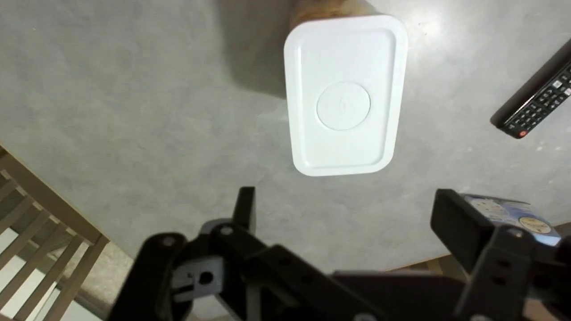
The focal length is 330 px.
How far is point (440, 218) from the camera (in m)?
0.154
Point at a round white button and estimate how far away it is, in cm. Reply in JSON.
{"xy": [344, 103], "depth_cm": 30.6}
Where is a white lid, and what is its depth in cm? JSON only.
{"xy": [344, 51], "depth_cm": 27.7}
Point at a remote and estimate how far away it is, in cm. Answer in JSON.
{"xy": [528, 108], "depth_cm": 46.1}
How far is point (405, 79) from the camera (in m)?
0.462
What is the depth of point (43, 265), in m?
0.884
